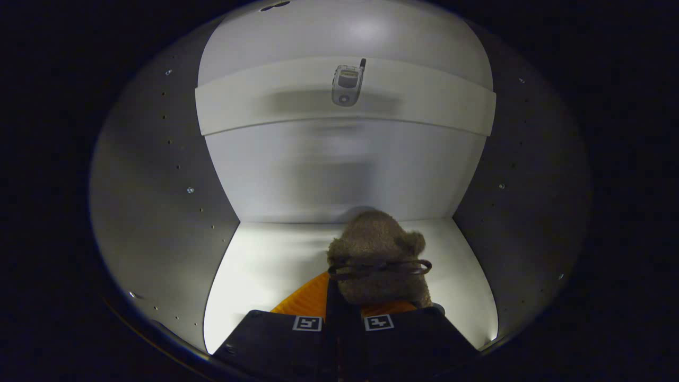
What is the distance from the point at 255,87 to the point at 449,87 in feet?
0.614

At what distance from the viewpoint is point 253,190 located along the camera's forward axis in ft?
0.646

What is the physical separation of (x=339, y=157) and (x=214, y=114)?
5.97 inches

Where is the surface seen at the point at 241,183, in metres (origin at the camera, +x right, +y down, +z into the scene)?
(-0.127, -0.021, 0.188)

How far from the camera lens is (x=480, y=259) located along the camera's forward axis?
16.5 cm

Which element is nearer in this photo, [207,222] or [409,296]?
[409,296]

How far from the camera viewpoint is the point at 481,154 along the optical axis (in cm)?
16.5

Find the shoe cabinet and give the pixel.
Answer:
(159, 212)

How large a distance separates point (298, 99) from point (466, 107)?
17.3 cm

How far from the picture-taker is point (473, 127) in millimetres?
142

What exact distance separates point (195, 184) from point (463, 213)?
1.162 ft

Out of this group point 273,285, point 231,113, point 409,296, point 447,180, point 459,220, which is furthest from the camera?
point 459,220

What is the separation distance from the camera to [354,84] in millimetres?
121

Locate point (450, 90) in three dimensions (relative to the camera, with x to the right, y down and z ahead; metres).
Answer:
(0.107, -0.124, 0.117)

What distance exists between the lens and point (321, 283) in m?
0.111

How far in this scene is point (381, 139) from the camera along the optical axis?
15.9 cm

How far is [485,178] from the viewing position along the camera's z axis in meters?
0.166

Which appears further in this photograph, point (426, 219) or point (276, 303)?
point (426, 219)
